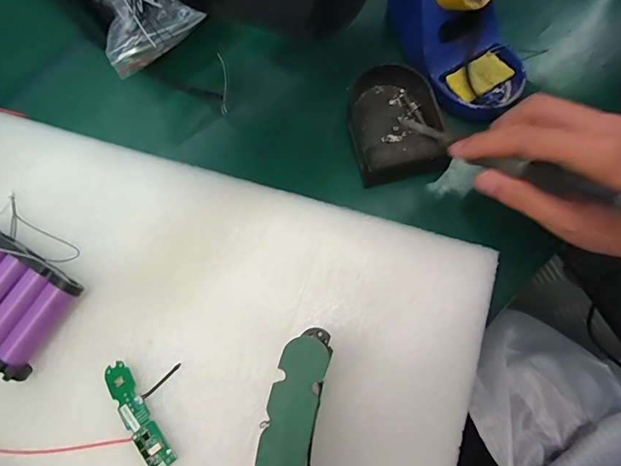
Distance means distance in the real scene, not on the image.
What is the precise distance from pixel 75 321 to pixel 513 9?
1.713 feet

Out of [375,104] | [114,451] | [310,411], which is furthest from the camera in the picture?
[375,104]

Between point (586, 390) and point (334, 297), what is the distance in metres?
0.33

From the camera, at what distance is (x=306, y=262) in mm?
316

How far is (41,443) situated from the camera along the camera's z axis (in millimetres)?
284

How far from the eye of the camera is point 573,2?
422 mm

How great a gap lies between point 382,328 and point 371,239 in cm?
6.7

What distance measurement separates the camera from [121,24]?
1.146ft

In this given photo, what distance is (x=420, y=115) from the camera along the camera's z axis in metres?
0.38

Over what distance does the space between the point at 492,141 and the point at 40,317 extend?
0.34 m

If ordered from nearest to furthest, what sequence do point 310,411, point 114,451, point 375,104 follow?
point 310,411
point 114,451
point 375,104

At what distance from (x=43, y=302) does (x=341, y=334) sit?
8.58 inches

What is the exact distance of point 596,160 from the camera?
0.25m

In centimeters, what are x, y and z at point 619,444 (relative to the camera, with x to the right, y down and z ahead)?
(25.1, 17.2, 33.3)

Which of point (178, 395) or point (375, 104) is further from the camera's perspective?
point (375, 104)

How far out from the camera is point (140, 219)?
33.7 centimetres

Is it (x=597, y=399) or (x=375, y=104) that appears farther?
(x=597, y=399)

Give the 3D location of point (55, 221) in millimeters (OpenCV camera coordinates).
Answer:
(-210, -9, 335)

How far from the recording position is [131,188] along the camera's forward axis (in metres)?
0.34

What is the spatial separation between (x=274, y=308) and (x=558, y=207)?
0.21 meters

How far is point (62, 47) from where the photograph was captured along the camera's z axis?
0.47m

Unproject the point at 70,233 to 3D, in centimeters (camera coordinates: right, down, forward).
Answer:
(-19.6, 0.1, 33.2)

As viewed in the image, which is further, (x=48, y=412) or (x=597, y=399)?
(x=597, y=399)
